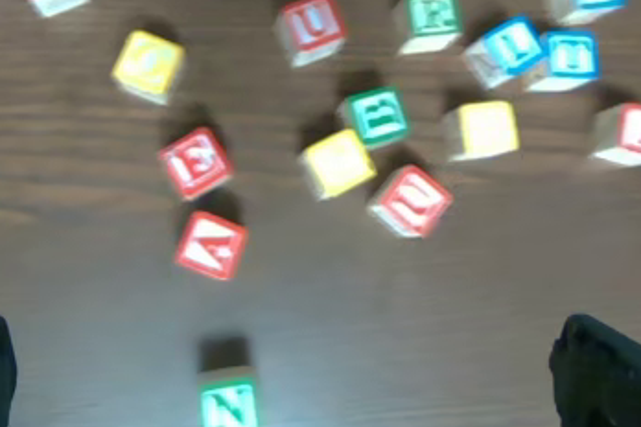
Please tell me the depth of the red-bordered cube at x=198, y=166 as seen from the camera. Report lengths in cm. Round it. approximately 33 centimetres
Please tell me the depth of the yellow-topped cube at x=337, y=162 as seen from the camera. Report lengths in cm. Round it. approximately 34 centimetres
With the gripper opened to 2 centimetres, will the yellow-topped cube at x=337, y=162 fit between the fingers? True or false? false
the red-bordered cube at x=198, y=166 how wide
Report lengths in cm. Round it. approximately 3 centimetres
